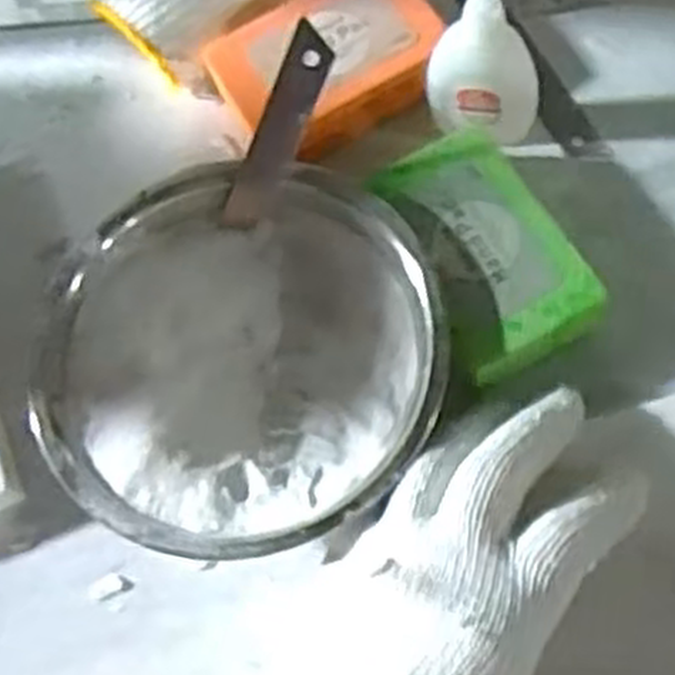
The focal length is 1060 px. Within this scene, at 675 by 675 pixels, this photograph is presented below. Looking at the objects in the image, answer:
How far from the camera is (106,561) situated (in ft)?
1.346

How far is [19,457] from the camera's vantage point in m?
0.428

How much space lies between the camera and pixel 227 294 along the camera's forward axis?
1.344 feet

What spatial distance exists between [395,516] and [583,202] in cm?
16.3

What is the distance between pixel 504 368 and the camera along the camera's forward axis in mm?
391

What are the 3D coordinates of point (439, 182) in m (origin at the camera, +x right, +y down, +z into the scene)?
(0.041, -0.061, 0.416)

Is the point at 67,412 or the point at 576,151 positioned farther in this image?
the point at 576,151

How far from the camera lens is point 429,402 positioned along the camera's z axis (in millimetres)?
378

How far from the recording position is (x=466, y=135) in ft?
1.372

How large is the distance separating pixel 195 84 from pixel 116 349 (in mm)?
136

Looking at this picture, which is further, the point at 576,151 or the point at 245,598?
the point at 576,151

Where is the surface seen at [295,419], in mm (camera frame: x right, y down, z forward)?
(-15, 30, 399)

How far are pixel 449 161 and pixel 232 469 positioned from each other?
5.82 inches

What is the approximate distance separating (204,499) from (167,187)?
4.95 inches

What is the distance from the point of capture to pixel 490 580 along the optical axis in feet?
1.101

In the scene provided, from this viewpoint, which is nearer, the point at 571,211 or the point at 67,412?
the point at 67,412

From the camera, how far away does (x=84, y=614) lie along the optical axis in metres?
0.407

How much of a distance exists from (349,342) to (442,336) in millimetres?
44

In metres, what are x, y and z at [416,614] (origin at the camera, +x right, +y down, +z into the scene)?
(0.025, 0.086, 0.333)

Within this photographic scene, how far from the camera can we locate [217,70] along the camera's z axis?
17.88 inches

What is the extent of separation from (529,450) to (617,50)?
198 mm
